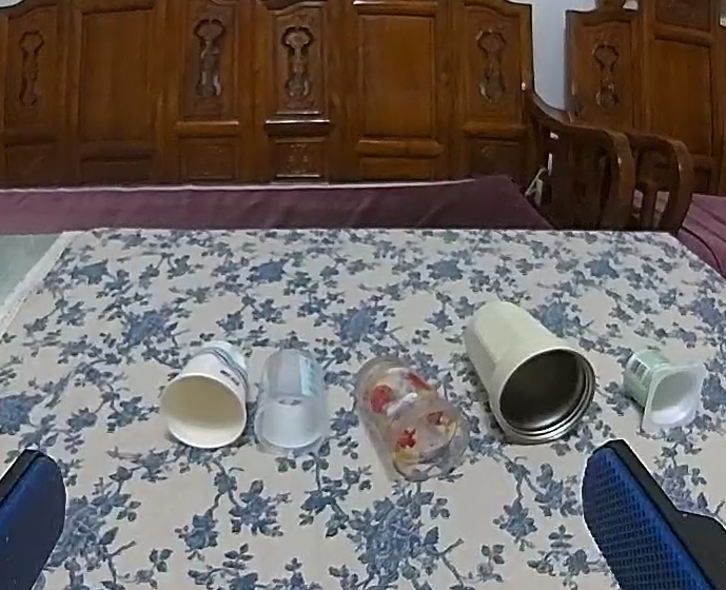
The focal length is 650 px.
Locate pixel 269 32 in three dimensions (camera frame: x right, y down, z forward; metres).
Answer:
(-0.227, -0.648, 1.496)

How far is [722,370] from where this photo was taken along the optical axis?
644 millimetres

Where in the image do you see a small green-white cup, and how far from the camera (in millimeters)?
(666, 388), 547 millimeters

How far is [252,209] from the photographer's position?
4.532 ft

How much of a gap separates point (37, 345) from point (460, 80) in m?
1.245

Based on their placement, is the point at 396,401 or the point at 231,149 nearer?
the point at 396,401

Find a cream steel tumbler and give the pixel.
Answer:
[528, 373]

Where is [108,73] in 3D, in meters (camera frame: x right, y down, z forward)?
(-0.644, -0.561, 1.486)

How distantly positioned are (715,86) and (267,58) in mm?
1246

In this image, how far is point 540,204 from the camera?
4.828ft

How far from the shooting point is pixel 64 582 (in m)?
0.373

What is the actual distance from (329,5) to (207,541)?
138.7cm

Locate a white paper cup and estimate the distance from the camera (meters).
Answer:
(205, 397), 0.507 meters

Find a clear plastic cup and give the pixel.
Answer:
(292, 397)

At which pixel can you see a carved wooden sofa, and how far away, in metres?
[178,79], 1.504 metres

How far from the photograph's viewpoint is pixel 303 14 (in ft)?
4.897

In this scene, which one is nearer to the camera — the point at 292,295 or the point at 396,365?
the point at 396,365

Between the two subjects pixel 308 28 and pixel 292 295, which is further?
pixel 308 28

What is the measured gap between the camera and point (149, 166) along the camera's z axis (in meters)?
1.542

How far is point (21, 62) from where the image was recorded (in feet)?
4.785

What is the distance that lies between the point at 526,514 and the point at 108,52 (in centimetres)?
149.1

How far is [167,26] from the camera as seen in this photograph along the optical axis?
1.472 meters
